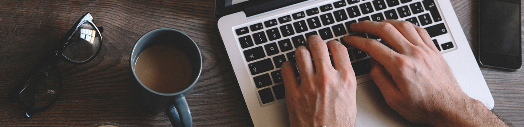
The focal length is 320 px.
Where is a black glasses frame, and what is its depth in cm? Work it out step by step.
Position in the image: (53, 64)
Endpoints: (20, 103), (92, 16)
Size in the image = sqrt((92 - 20)^2 + (103 - 16)^2) = 113 px
Physical size: about 13.9 cm
Depth = focal length * physical size / size in the image = 320 * 13.9 / 113 = 39.4 cm
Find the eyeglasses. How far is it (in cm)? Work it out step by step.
Position in the image: (47, 68)
Endpoints: (22, 104), (95, 25)
Size in the image = sqrt((95 - 22)^2 + (104 - 25)^2) = 108 px
Physical size: about 13.6 cm
Depth = focal length * physical size / size in the image = 320 * 13.6 / 108 = 40.3 cm
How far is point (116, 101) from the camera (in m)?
0.408
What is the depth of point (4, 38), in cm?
41.1
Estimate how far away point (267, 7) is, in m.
0.432
